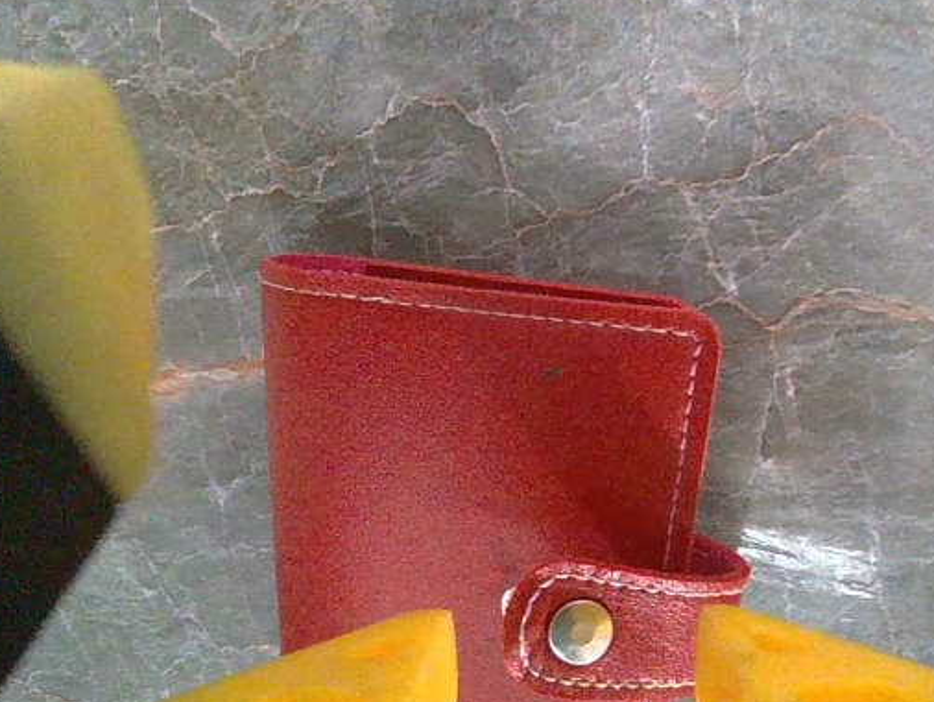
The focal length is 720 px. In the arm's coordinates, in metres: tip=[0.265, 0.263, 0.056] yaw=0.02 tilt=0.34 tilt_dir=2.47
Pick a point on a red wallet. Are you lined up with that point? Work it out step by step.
Red wallet: at (486, 438)
Where the gripper would land: (591, 599)
Error right in the picture ≈ -0.018 m
Error up in the picture ≈ 0.020 m
Picture right, in the arm's axes = (cos(yaw), sin(yaw)) = (cos(0.02), sin(0.02)) = (1.000, 0.020)
Picture up, in the arm's axes = (-sin(yaw), cos(yaw)) = (-0.020, 1.000)
Move = error right × picture right + error up × picture up = -0.018 × (1.000, 0.020) + 0.020 × (-0.020, 1.000) = (-0.018, 0.020) m
Goal = tip + move = (0.265, 0.263) + (-0.018, 0.020) = (0.247, 0.283) m
Distance to move = √((-0.018)² + 0.020²) = 0.027 m
Lined up (within 0.02 m)? 0.027 ≥ 0.02, so no
